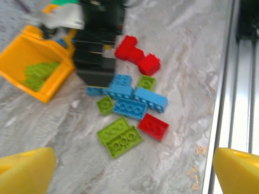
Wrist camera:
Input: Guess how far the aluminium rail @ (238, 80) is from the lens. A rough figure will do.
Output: Approximately 309 mm
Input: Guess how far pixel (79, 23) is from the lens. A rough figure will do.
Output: Approximately 223 mm
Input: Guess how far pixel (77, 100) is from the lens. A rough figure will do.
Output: Approximately 376 mm
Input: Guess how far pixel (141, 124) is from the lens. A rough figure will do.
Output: Approximately 292 mm
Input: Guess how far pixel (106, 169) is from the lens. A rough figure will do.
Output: Approximately 291 mm
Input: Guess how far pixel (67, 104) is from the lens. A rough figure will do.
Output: Approximately 378 mm
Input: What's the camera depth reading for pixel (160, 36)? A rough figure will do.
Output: Approximately 404 mm
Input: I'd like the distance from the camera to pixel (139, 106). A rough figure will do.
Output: Approximately 314 mm
